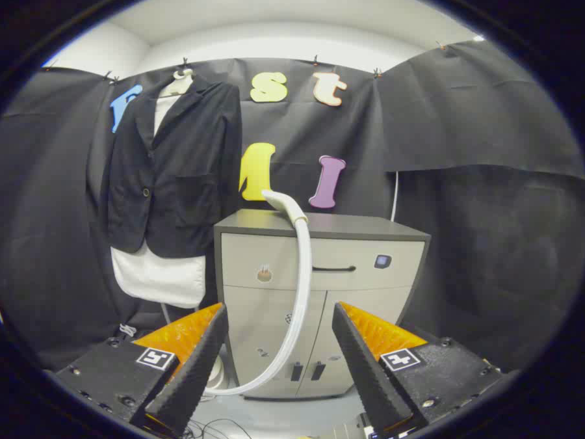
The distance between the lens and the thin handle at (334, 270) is 18.0 inches.
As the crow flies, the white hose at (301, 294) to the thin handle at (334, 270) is 5.2 inches.
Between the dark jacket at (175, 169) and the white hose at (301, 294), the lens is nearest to the white hose.
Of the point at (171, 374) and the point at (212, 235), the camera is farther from the point at (212, 235).
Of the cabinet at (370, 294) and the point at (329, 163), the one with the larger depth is the point at (329, 163).
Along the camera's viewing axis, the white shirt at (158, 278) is 18.7 inches out.
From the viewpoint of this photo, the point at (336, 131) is 38.8 inches away.
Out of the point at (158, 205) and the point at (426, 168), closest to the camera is the point at (158, 205).
